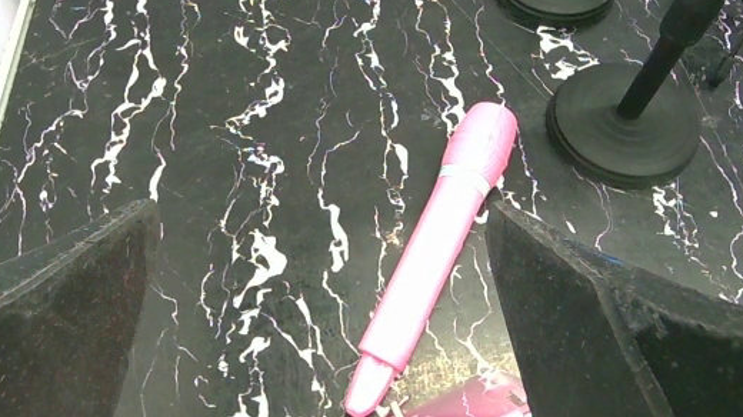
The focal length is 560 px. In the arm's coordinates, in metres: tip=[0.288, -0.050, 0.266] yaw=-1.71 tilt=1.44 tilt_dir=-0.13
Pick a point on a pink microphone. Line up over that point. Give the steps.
Pink microphone: pixel (477, 150)
Going straight down, the gripper lands at: (350, 376)
Offset right in the image ≈ 0.093 m
Offset up in the image ≈ 0.144 m
Image right, in the arm's axes = (cos(yaw), sin(yaw)) = (cos(-1.71), sin(-1.71)) = (-0.139, -0.990)
Image up, in the arm's axes = (-sin(yaw), cos(yaw)) = (0.990, -0.139)
Move = offset right * image right + offset up * image up = 0.093 * (-0.139, -0.990) + 0.144 * (0.990, -0.139) = (0.130, -0.112) m
Target = tip + move = (0.288, -0.050) + (0.130, -0.112) = (0.418, -0.162) m
Distance to move = sqrt(0.130^2 + (-0.112)^2) = 0.172 m
Lined up before moving (within 0.02 m)? 0.172 >= 0.02, so no
